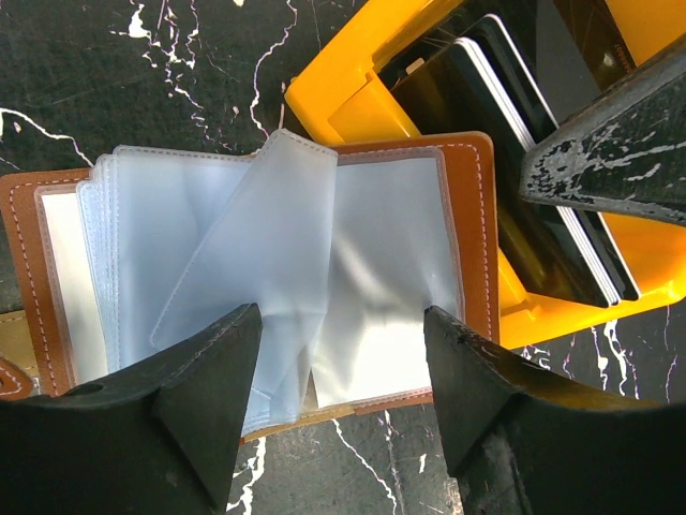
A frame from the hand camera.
Along the camera's viewing axis, the small orange bin at (x=339, y=99) is 12.4 centimeters out.
